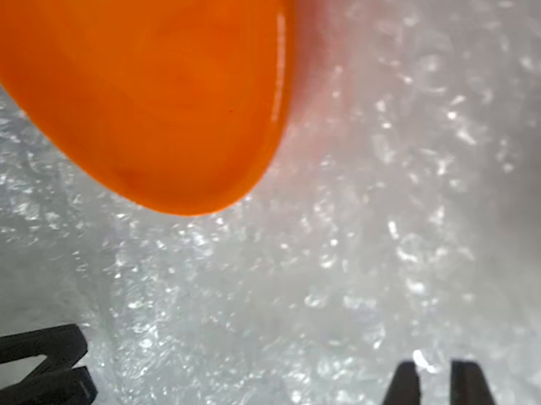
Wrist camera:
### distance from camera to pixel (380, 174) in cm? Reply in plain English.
In camera coordinates, pixel (380, 174) has a depth of 12.7 centimetres.

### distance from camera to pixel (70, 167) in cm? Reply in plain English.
In camera coordinates, pixel (70, 167) has a depth of 24.5 centimetres.

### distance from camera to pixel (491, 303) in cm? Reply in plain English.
In camera coordinates, pixel (491, 303) has a depth of 12.5 centimetres.

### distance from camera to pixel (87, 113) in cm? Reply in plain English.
In camera coordinates, pixel (87, 113) has a depth of 17.8 centimetres.

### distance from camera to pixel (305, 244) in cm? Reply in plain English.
In camera coordinates, pixel (305, 244) has a depth of 16.5 centimetres.

